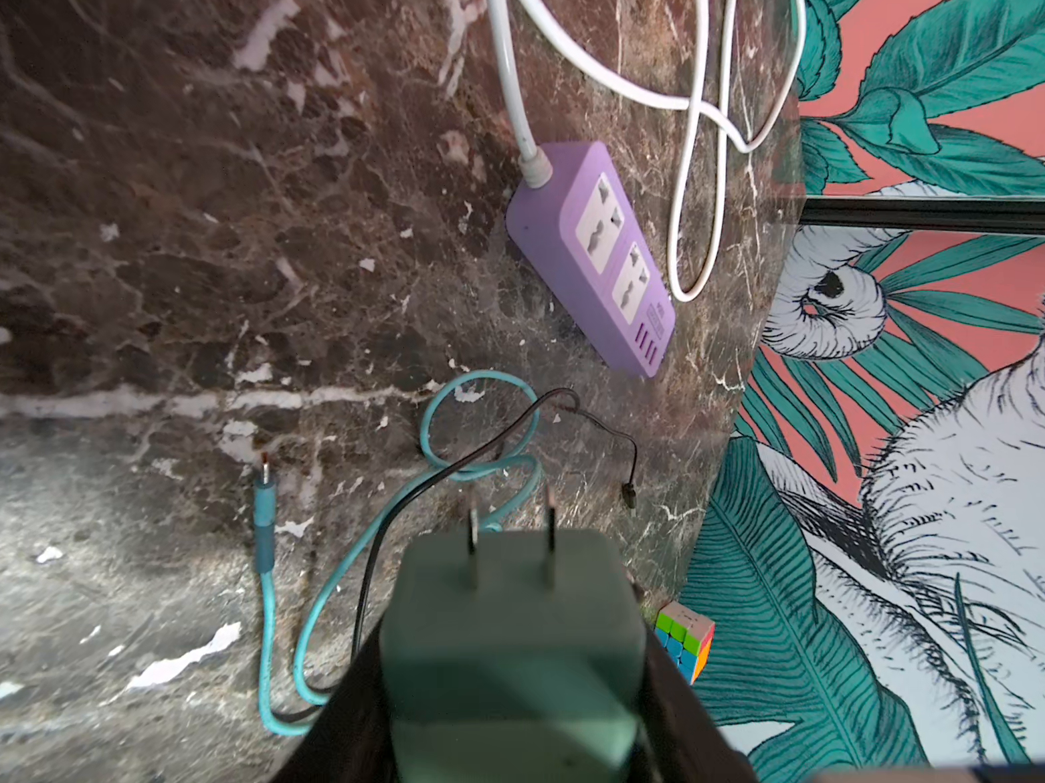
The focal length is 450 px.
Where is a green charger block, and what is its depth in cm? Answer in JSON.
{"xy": [511, 657], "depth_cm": 6.5}
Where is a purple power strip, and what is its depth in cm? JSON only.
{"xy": [569, 220], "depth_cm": 19.9}
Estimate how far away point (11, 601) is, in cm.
11.1
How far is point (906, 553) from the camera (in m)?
0.577
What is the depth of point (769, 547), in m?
0.659
